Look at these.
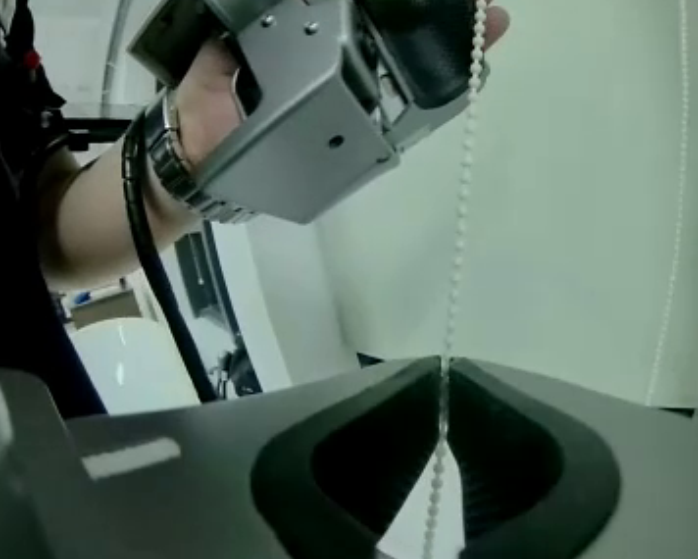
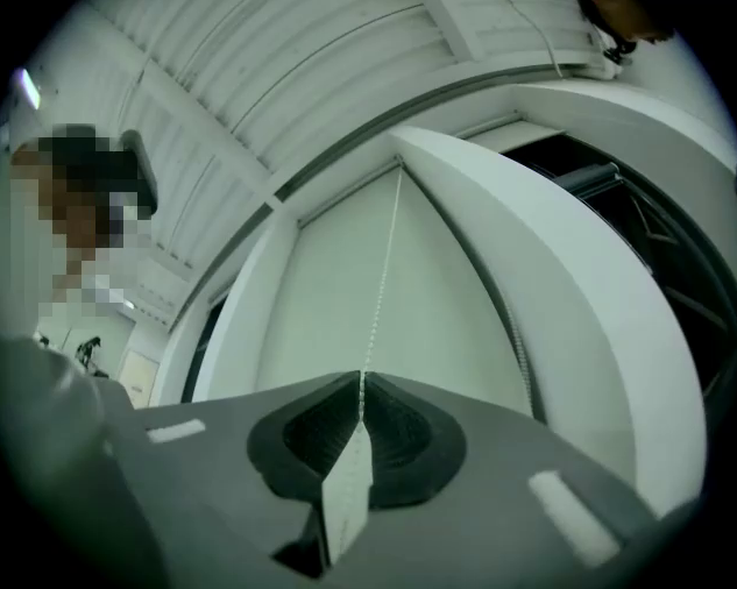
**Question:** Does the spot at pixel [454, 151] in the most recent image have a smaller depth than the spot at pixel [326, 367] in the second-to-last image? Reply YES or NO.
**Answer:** YES

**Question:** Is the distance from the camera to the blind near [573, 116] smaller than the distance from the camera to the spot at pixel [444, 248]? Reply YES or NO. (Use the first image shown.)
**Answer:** YES

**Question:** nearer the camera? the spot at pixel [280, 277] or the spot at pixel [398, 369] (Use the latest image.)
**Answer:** the spot at pixel [398, 369]

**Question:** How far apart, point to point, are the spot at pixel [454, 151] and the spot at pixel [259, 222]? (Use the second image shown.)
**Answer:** 137.9 cm

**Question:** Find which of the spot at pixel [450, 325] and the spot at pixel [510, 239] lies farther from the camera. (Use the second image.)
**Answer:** the spot at pixel [450, 325]

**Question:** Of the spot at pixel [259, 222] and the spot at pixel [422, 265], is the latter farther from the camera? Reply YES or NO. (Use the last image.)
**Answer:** NO

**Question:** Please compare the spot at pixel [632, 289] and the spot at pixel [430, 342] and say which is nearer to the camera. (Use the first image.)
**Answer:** the spot at pixel [632, 289]

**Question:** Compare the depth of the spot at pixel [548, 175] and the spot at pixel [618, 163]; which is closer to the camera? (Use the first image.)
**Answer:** the spot at pixel [618, 163]

